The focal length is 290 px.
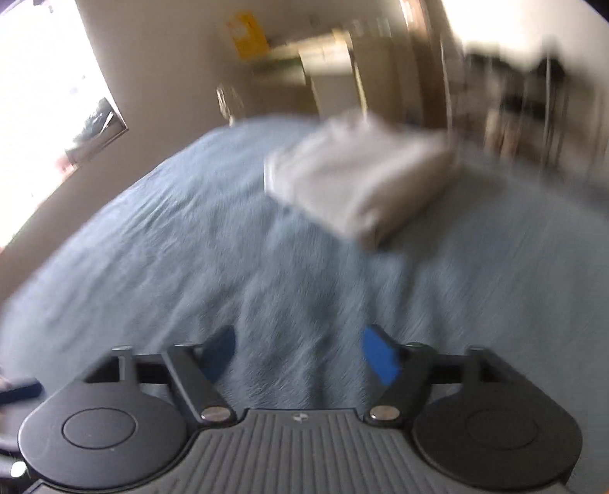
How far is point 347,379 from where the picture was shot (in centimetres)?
24.2

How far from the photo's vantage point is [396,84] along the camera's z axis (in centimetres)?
119.8

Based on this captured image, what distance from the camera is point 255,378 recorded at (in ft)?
0.886

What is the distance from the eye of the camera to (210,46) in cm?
130.5

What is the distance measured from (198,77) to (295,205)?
1404mm

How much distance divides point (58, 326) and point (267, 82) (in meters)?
1.461

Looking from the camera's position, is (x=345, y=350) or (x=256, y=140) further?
(x=256, y=140)

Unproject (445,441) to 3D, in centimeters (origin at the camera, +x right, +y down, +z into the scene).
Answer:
(2.9, 3.9, 4.4)

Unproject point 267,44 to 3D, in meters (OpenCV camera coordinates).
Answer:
(-0.195, -1.102, 1.286)

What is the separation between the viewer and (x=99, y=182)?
124.6 cm

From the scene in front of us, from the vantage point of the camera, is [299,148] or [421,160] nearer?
[421,160]

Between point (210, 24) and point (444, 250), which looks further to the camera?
point (210, 24)

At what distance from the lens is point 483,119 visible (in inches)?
43.30

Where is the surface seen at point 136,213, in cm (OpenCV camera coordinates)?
(-43.0, -9.1, 65.5)

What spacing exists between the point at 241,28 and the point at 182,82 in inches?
17.23

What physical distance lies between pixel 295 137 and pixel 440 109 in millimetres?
920

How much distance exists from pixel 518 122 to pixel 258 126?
0.992 meters

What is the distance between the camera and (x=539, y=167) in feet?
2.920

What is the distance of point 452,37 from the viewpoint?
2.961 feet

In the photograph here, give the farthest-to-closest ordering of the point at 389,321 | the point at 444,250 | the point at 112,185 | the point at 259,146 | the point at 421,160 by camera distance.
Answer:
1. the point at 112,185
2. the point at 259,146
3. the point at 421,160
4. the point at 444,250
5. the point at 389,321

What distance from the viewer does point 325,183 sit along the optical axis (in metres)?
0.394

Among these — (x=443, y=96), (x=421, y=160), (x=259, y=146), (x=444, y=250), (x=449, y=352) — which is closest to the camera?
(x=449, y=352)

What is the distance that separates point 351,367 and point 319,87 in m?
1.333
